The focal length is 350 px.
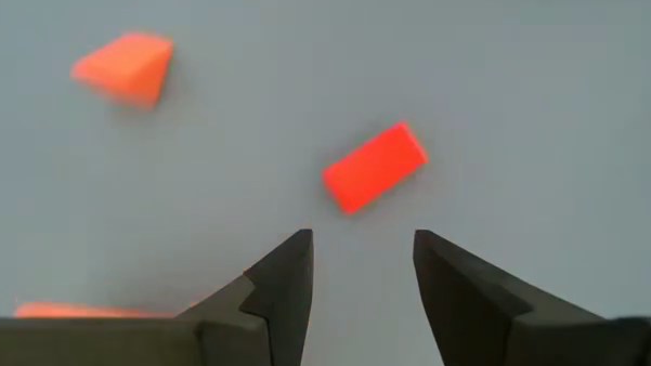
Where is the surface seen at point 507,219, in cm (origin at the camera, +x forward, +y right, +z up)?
(24.5, 12.9, -2.6)

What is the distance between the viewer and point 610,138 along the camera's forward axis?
0.263 m

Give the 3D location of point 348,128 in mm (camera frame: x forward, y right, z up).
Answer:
(241, 16, 37)

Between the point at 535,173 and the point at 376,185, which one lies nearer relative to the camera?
the point at 376,185

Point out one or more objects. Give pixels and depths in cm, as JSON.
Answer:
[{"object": "red wedge block", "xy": [125, 66], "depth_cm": 19.2}]

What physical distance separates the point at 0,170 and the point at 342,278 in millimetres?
218

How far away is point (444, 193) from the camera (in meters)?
0.242

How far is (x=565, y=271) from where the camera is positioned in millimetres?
245

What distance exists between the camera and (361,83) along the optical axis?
246 millimetres

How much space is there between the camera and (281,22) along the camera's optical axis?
246 mm

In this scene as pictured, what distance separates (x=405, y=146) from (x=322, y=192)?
62 mm

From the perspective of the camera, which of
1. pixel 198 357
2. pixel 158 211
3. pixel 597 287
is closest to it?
pixel 198 357

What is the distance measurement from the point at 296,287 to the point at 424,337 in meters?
0.183

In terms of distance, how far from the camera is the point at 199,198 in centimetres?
22.3

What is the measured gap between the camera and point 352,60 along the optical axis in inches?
9.76

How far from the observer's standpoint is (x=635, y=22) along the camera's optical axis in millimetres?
280

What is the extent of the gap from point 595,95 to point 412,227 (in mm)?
183

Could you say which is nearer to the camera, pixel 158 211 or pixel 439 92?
pixel 158 211
